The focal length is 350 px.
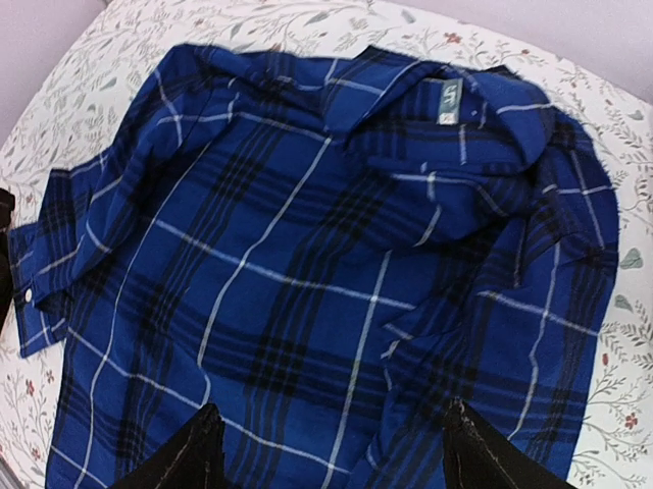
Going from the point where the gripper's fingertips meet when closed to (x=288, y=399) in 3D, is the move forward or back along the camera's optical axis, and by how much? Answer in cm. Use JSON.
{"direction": "forward", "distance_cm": 11.8}

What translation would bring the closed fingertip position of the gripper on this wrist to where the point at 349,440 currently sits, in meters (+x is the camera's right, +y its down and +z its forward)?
(0.012, 0.077, 0.108)

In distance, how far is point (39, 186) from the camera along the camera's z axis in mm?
335

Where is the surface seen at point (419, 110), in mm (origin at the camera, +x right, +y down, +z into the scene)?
(70, -102, 248)

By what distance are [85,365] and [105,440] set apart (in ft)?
0.228

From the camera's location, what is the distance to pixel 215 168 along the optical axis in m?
0.281

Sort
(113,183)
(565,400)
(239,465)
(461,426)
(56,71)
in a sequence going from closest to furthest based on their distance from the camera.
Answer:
(461,426) → (565,400) → (239,465) → (113,183) → (56,71)

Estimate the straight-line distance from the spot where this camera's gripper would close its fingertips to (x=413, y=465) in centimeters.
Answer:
10.1

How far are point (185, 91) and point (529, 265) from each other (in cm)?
31.7

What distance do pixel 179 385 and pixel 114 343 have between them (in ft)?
0.212

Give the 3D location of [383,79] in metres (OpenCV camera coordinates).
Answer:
(0.042, -0.125, 0.246)

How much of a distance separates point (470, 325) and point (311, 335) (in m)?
0.107

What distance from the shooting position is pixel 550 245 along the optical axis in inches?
7.05

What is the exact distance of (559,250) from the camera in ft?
0.588

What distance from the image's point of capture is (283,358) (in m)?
0.228

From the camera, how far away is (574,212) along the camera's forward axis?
20.7 cm

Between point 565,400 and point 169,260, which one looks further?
point 169,260

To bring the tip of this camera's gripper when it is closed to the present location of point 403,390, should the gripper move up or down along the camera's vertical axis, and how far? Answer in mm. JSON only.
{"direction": "down", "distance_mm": 35}

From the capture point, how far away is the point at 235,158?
0.925ft

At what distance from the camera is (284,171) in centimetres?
27.4

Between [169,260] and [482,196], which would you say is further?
[169,260]

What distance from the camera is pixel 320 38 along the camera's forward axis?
323 mm

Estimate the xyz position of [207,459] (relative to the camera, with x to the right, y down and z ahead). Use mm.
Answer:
(-33, 59, 78)

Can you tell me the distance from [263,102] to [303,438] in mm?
268

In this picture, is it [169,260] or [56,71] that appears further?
[56,71]

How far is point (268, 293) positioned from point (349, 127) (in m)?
0.128

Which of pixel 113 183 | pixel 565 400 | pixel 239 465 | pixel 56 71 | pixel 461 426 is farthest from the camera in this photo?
pixel 56 71
